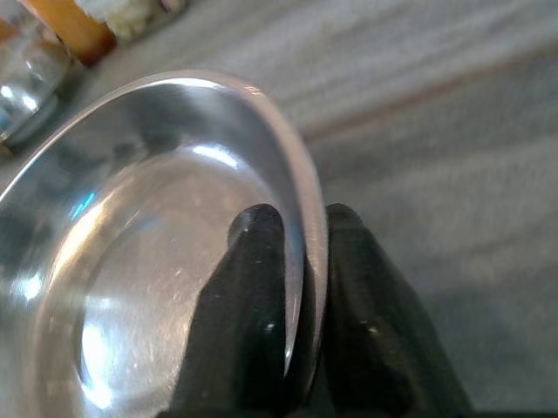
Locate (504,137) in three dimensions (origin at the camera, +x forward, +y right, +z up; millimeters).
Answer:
(102, 65, 20)

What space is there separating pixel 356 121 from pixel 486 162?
0.047 meters

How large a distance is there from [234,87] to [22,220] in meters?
0.121

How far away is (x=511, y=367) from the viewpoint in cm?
7.6

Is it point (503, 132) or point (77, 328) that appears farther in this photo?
point (77, 328)

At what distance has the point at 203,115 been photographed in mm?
134

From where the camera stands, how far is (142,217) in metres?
0.157

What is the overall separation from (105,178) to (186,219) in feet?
0.179

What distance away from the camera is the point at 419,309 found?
6.2cm

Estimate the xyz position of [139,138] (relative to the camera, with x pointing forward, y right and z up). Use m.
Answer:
(0.157, -0.061, 0.029)

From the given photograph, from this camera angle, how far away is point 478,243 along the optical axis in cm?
9.1

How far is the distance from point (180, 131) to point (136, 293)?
68 mm

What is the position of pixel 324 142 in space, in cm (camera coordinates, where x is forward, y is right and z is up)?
(13.0, 1.7, 2.3)

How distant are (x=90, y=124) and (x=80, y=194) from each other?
0.038 m

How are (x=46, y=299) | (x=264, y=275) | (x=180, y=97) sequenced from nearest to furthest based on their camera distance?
(x=264, y=275), (x=180, y=97), (x=46, y=299)

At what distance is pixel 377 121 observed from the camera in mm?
127

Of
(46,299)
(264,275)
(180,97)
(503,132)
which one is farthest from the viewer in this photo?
(46,299)

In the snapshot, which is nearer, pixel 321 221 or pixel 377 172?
pixel 321 221

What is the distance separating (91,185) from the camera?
170 millimetres

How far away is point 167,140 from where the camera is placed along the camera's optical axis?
0.506 feet

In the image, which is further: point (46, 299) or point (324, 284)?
point (46, 299)

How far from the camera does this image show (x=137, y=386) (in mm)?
119
